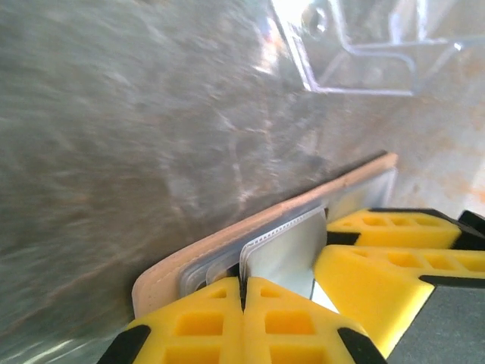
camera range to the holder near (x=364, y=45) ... 11.2 centimetres
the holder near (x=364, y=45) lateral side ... right
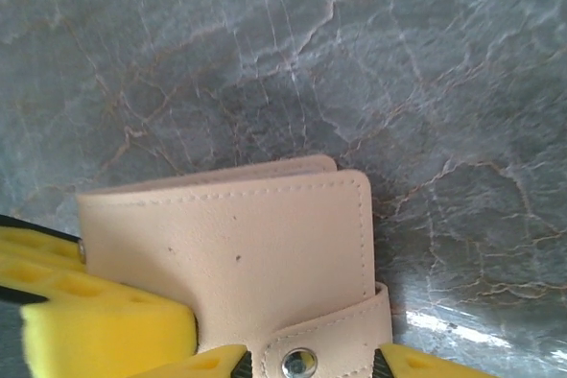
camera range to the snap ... 10.3 centimetres
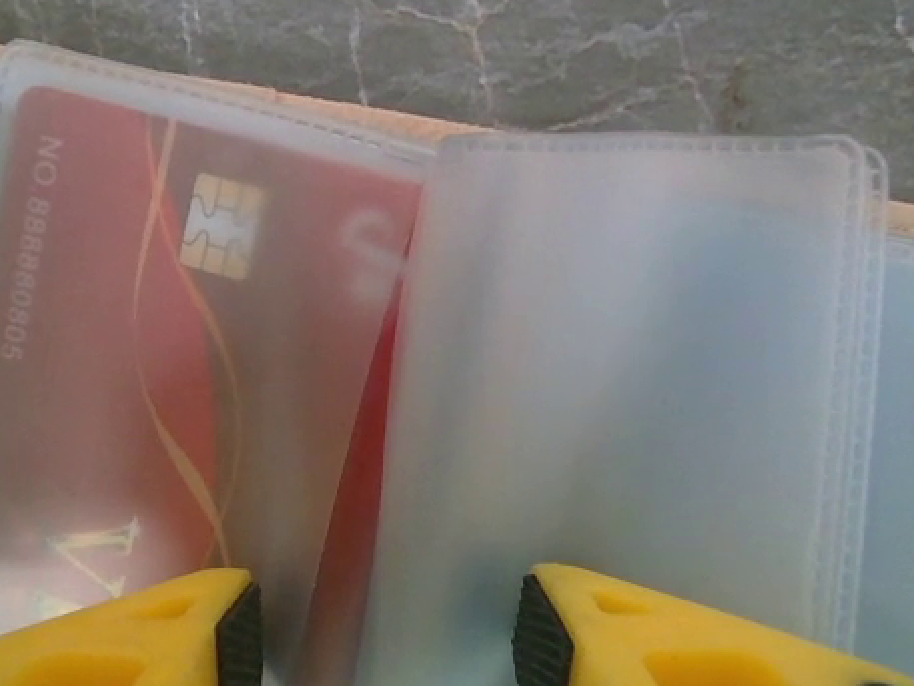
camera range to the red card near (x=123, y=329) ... 9.2 centimetres
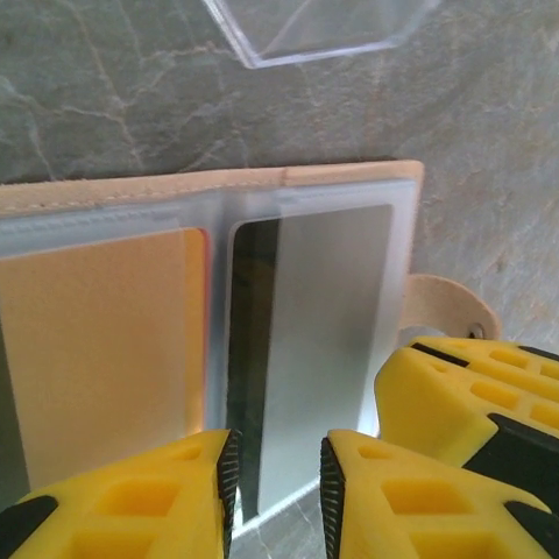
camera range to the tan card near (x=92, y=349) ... 8.1 centimetres
